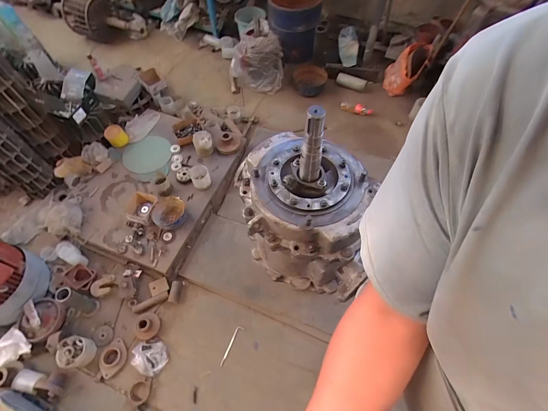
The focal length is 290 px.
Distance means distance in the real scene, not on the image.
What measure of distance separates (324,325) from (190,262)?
2.446 feet

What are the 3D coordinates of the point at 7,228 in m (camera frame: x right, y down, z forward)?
(-1.520, 0.133, 1.672)

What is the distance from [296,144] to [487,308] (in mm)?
815

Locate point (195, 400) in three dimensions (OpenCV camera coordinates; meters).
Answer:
(-0.327, 0.812, 1.222)

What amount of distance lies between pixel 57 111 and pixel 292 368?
1.75 meters

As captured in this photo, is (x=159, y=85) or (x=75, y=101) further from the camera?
(x=159, y=85)

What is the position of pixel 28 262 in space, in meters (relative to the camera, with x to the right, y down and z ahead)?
(-1.123, 0.263, 1.342)

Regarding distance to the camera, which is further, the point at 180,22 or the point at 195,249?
the point at 180,22

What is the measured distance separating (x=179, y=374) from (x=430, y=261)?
1.34 meters

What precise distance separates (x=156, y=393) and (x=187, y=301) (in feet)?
1.26

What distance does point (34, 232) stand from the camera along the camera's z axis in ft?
5.44

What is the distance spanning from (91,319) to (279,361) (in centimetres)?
92.2

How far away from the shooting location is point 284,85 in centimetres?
232.7

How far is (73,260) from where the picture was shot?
1439mm

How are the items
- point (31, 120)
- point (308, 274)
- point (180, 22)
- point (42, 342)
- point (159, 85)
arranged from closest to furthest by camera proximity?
point (308, 274) → point (42, 342) → point (31, 120) → point (159, 85) → point (180, 22)

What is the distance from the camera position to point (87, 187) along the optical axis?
5.420ft

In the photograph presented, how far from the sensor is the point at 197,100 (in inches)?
92.30

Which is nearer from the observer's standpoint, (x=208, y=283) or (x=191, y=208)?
(x=208, y=283)

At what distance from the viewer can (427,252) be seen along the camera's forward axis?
27.5 cm

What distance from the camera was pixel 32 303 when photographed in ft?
4.28

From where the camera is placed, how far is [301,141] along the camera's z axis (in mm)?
1001

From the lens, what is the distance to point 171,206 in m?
1.56

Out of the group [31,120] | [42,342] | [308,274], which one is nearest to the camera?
[308,274]
